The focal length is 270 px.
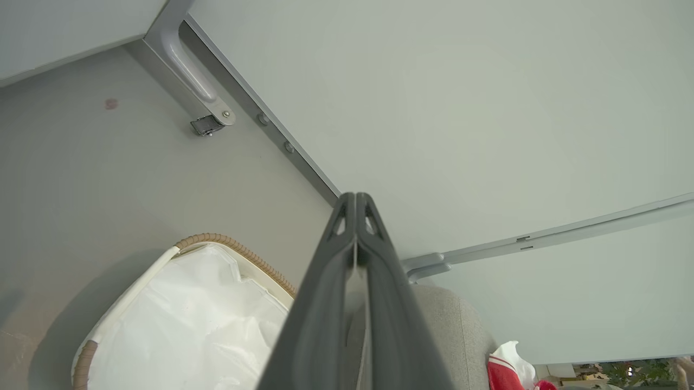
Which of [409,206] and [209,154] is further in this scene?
[409,206]

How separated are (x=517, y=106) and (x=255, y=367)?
69.2cm

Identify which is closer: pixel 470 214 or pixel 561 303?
pixel 470 214

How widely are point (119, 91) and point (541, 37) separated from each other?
75.0 centimetres

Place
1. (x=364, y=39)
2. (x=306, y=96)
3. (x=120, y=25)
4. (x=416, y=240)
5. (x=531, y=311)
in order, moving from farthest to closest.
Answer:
(x=531, y=311) → (x=416, y=240) → (x=306, y=96) → (x=364, y=39) → (x=120, y=25)

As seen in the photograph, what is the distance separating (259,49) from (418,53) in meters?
0.329

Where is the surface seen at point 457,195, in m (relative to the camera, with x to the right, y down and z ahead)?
(0.295, 0.026, 0.710)

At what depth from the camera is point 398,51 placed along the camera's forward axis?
19.97 inches

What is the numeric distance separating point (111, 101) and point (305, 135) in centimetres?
38.4

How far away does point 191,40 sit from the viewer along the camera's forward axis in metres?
0.595

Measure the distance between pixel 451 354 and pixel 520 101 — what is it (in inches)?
20.29

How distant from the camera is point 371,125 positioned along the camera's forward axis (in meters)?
0.621

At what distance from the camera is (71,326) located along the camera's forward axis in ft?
1.028

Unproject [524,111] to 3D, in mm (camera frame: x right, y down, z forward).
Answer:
(362, -153, 534)

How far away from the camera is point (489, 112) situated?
551 millimetres

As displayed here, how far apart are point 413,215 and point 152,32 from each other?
2.392ft

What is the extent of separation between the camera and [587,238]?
722mm

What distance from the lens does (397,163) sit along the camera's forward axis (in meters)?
0.678

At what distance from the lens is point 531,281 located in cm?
88.4

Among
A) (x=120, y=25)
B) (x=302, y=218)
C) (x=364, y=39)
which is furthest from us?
(x=302, y=218)

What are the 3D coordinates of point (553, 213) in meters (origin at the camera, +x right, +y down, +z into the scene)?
(0.546, 0.073, 0.689)

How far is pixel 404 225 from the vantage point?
32.32 inches

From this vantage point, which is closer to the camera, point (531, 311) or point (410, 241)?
point (410, 241)
